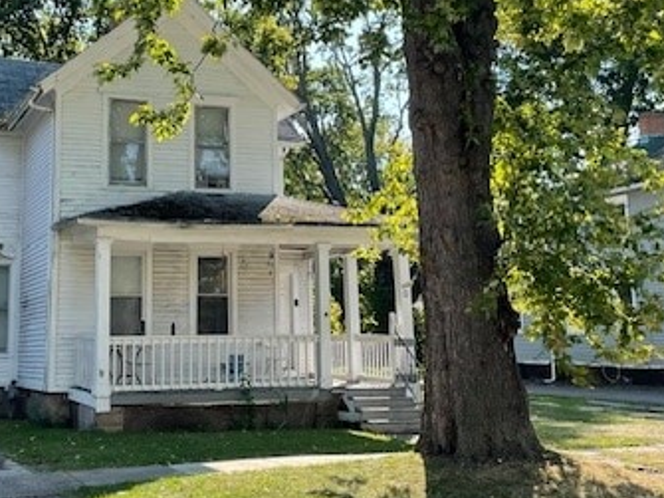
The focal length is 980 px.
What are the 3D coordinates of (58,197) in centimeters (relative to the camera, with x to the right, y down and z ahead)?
(-487, -91, 1707)

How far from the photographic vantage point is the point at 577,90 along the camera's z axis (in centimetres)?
1130

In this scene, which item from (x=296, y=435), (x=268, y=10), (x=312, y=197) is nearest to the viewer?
(x=268, y=10)

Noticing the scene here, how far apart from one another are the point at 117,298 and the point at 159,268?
3.06 ft

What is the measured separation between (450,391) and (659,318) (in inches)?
90.0

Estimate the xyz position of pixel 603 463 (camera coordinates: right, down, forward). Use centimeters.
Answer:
(304, 240, 1168)

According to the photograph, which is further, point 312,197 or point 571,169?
point 312,197

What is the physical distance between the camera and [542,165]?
38.0 feet

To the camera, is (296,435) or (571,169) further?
(296,435)

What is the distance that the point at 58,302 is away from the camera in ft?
56.4

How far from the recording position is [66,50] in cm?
2986

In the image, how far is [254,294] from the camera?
18599mm

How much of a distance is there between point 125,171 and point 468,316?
9.04 m

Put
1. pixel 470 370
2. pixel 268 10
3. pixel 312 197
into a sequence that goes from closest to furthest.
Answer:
1. pixel 470 370
2. pixel 268 10
3. pixel 312 197

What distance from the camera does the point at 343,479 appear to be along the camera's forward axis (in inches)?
405

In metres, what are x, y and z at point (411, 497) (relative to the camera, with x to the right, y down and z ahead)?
(0.72, 2.31, 9.51)

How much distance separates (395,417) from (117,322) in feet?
16.9

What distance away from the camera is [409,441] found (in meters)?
15.0

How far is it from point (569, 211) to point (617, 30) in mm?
3211

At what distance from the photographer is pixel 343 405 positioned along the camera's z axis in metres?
17.0

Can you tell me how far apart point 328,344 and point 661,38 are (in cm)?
764

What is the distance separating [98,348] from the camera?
15382 mm
